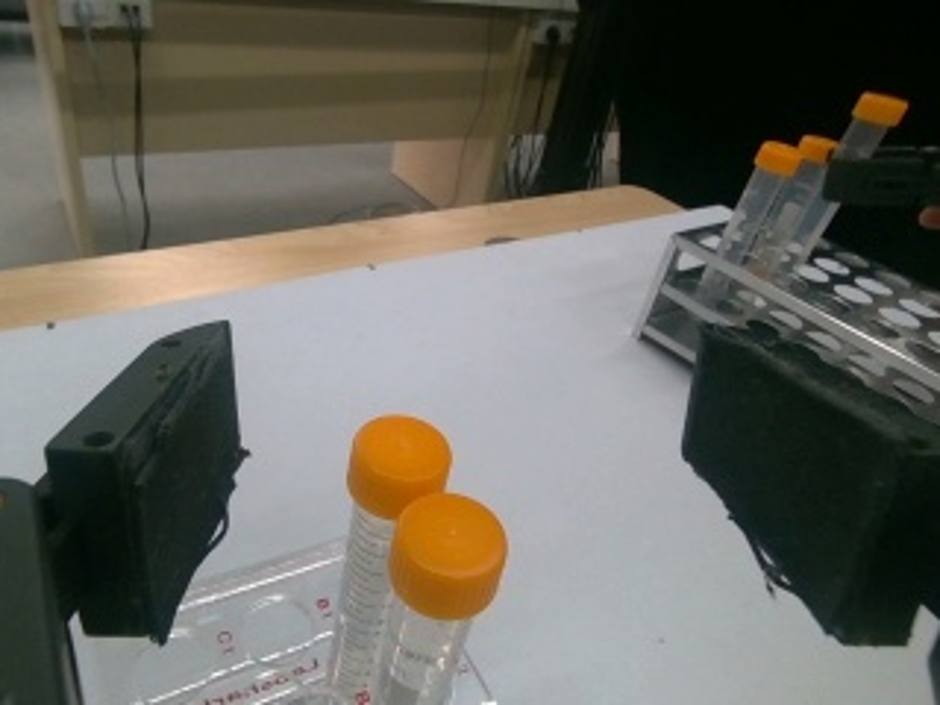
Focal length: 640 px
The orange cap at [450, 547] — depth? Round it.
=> 11 centimetres or so.
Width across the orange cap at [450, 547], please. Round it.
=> Looks like 2 centimetres.
